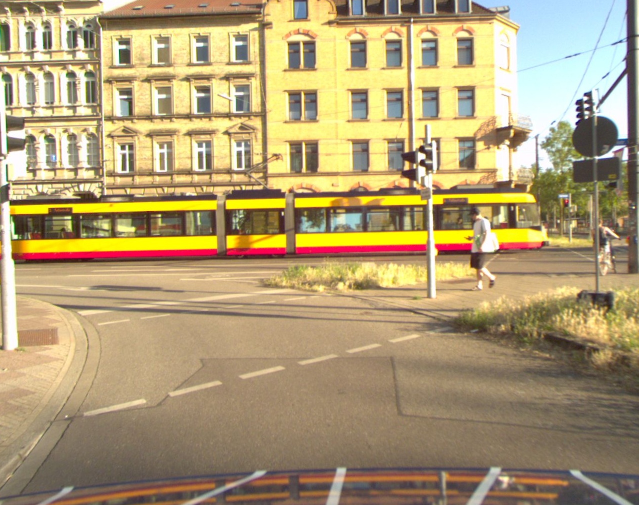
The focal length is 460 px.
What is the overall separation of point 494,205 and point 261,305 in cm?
1817

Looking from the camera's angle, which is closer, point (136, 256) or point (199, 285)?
point (199, 285)

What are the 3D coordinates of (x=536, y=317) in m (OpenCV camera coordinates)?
(3.08, 0.91, 6.31)

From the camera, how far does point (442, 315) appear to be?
25.8 ft

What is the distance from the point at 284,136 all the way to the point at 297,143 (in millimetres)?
942

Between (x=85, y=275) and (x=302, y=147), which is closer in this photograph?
(x=85, y=275)

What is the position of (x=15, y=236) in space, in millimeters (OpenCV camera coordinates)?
(-15467, -806, 24115)

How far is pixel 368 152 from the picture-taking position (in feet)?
98.7

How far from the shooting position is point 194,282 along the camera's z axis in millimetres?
14663

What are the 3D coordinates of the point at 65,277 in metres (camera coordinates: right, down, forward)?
(-9.69, 0.94, 18.02)

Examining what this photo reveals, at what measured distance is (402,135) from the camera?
29.7 m

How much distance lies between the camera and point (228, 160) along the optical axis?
30643mm

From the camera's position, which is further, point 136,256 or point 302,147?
point 302,147

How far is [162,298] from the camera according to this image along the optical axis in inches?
453

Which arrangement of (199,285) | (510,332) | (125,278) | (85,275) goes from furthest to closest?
(85,275), (125,278), (199,285), (510,332)

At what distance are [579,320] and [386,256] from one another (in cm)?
1749

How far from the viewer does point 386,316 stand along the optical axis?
26.8 ft

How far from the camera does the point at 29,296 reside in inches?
506

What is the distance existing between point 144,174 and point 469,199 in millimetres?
21178

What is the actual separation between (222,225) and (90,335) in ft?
50.0

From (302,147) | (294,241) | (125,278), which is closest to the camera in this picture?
(125,278)

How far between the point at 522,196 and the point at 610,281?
11.2 meters

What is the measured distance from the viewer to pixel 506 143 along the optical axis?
99.5 ft
